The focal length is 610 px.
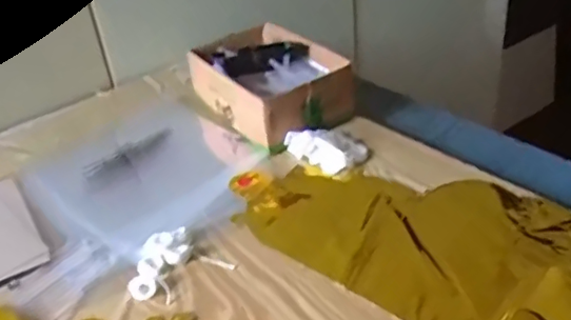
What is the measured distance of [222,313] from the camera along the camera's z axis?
49.4 cm

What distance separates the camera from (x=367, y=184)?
24.12 inches

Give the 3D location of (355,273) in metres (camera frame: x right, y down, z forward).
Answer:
(0.059, 0.096, 0.513)

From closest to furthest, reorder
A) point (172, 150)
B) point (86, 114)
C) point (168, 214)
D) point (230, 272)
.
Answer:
point (230, 272)
point (168, 214)
point (172, 150)
point (86, 114)

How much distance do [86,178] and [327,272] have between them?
30.8 centimetres

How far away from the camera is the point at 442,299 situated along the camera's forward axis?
0.476 m

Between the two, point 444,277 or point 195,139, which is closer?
point 444,277

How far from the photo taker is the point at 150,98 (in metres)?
0.825

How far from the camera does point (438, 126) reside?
29.63 inches

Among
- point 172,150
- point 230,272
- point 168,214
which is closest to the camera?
point 230,272

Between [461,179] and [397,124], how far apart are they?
0.654 feet

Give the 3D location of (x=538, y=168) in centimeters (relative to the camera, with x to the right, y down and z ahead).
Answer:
(27.7, 1.0, 66.4)

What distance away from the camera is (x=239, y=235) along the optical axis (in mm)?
571

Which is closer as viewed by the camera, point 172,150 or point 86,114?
point 172,150

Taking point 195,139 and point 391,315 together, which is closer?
point 391,315

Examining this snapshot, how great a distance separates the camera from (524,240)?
526 millimetres

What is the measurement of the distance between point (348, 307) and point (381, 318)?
2.8cm

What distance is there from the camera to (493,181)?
59.9 centimetres

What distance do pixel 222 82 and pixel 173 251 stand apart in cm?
23.2

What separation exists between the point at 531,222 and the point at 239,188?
283 millimetres

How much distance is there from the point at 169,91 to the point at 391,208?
40.2 centimetres

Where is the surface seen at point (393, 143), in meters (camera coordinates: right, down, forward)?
(0.120, -0.018, 0.676)

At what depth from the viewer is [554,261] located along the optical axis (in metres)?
0.497
